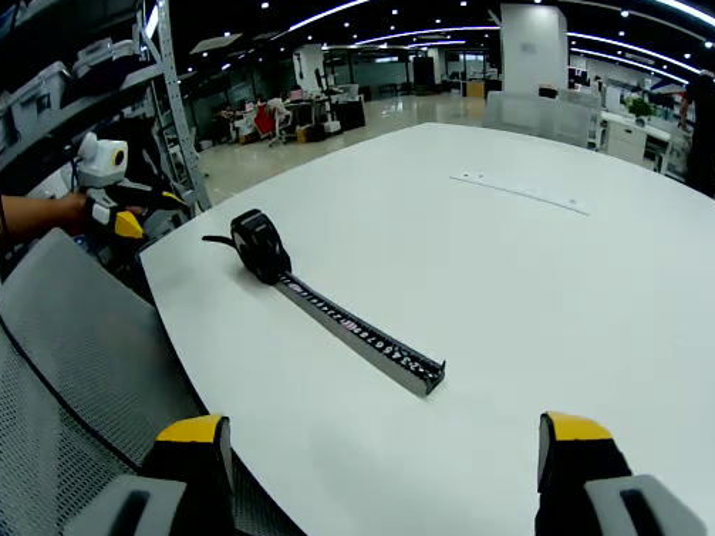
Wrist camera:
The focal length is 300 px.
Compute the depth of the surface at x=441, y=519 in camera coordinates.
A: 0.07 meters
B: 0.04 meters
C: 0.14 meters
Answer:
C
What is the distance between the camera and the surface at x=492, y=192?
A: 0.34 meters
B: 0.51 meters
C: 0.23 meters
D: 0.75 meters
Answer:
B
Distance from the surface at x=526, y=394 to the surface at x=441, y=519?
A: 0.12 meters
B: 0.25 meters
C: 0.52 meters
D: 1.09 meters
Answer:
A
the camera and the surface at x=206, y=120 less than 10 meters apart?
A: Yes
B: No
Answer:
A
